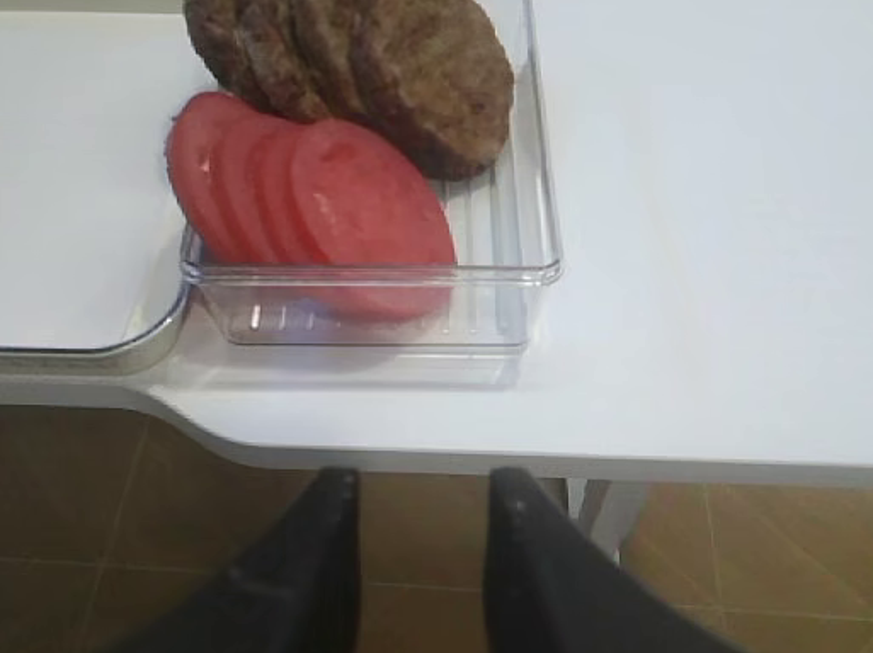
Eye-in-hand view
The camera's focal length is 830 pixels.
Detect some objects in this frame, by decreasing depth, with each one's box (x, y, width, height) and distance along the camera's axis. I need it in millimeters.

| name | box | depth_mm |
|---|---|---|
| red tomato slice | [289, 121, 167, 200] | 316 |
| red tomato slice | [252, 129, 71, 135] | 305 |
| red tomato slice | [167, 92, 95, 170] | 299 |
| red tomato slice | [211, 116, 89, 148] | 297 |

